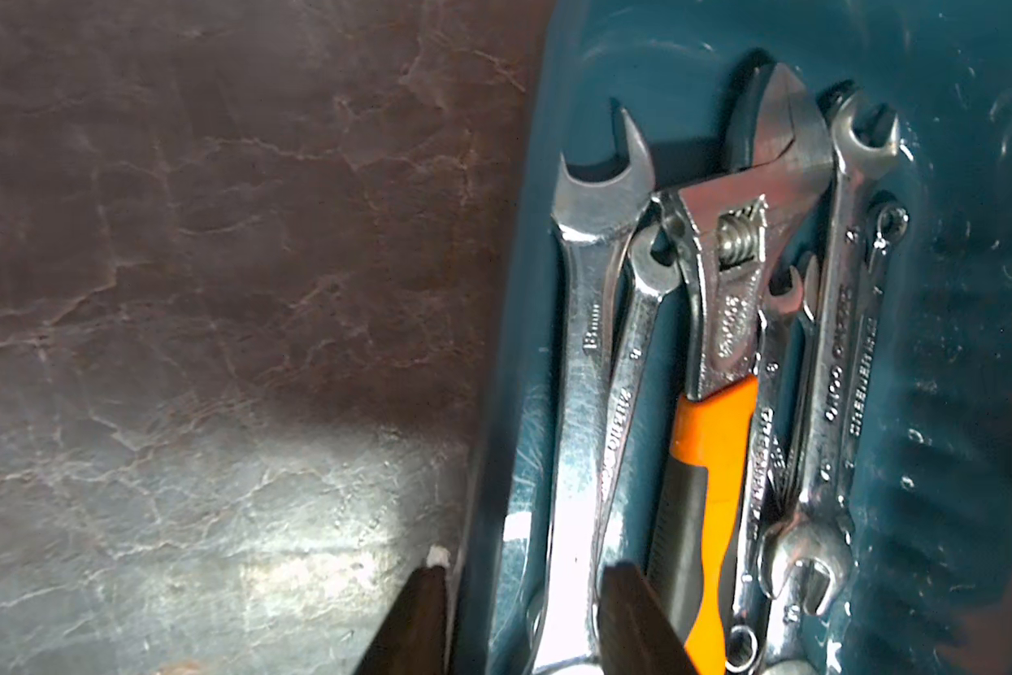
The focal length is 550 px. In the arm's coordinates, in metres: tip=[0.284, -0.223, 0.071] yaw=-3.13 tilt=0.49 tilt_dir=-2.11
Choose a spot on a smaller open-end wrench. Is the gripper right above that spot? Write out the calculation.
Smaller open-end wrench: pixel (657, 279)
Where the gripper would land: (465, 460)
Error right in the picture ~ 0.053 m
Error up in the picture ~ 0.048 m
Picture right, in the arm's axes = (cos(yaw), sin(yaw)) = (cos(-3.13), sin(-3.13)) = (-1.000, -0.012)
Picture up, in the arm's axes = (-sin(yaw), cos(yaw)) = (0.012, -1.000)
Move = error right * picture right + error up * picture up = 0.053 * (-1.000, -0.012) + 0.048 * (0.012, -1.000) = (-0.052, -0.049) m
Target = tip + move = (0.284, -0.223) + (-0.052, -0.049) = (0.232, -0.272) m
Length of the move = sqrt((-0.052)**2 + (-0.049)**2) = 0.071 m
Lined up (within 0.02 m)? 0.071 >= 0.02, so no
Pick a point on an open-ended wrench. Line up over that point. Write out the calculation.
Open-ended wrench: pixel (597, 211)
Where the gripper would land: (465, 460)
Error right in the picture ~ 0.034 m
Error up in the picture ~ 0.066 m
Picture right, in the arm's axes = (cos(yaw), sin(yaw)) = (cos(-3.13), sin(-3.13)) = (-1.000, -0.012)
Picture up, in the arm's axes = (-sin(yaw), cos(yaw)) = (0.012, -1.000)
Move = error right * picture right + error up * picture up = 0.034 * (-1.000, -0.012) + 0.066 * (0.012, -1.000) = (-0.033, -0.066) m
Target = tip + move = (0.284, -0.223) + (-0.033, -0.066) = (0.251, -0.289) m
Length of the move = sqrt((-0.033)**2 + (-0.066)**2) = 0.074 m
Lined up before the move (within 0.02 m)? 0.074 >= 0.02, so no
